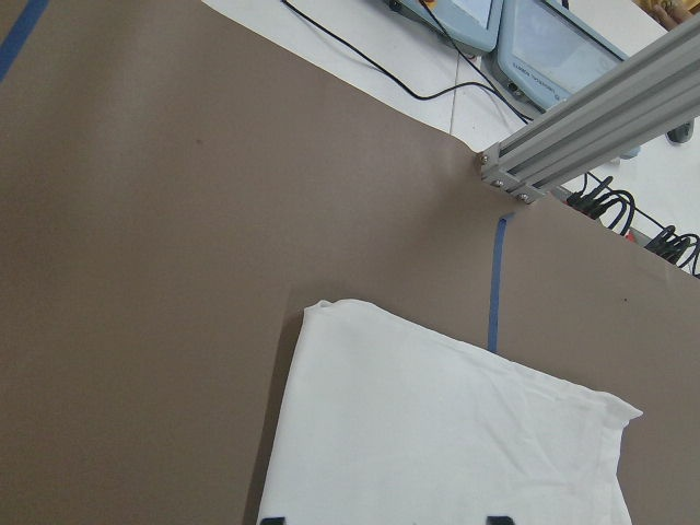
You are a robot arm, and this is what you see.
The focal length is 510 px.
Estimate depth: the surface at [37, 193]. Maybe 11.5 inches.
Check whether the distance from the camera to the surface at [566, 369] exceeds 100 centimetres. Nope
